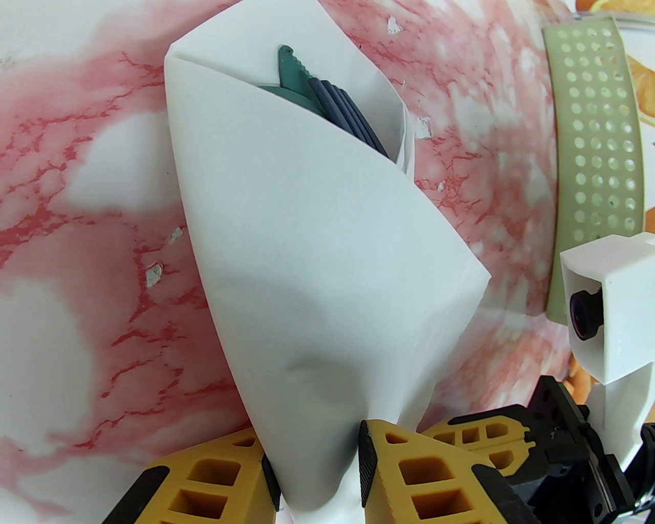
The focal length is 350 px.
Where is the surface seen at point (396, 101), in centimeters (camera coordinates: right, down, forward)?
(2.4, -5.0, 9.6)

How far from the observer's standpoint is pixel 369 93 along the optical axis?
0.09 metres

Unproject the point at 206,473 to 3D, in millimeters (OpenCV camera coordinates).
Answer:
(-27, 51, 68)

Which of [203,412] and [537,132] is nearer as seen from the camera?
[203,412]

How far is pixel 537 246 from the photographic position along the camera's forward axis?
202 mm

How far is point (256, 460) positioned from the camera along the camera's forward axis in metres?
0.07

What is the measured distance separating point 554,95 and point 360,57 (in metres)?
0.24

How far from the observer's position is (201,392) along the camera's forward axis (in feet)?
0.25

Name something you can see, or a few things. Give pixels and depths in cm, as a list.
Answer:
- paper napkin (307, 230): 7.0 cm
- dark teal utensils (327, 97): 7.6 cm
- pink-marbled table (77, 230): 5.4 cm

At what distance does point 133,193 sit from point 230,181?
0.02 meters

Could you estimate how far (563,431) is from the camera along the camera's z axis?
0.323 feet

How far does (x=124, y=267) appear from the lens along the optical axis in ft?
0.20

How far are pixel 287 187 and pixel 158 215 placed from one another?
27 mm

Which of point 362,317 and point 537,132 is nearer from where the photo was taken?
point 362,317

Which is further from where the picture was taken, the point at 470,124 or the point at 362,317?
the point at 470,124

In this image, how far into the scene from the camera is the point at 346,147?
7.2 cm

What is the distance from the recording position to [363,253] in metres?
0.08

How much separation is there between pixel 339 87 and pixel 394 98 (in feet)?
0.07
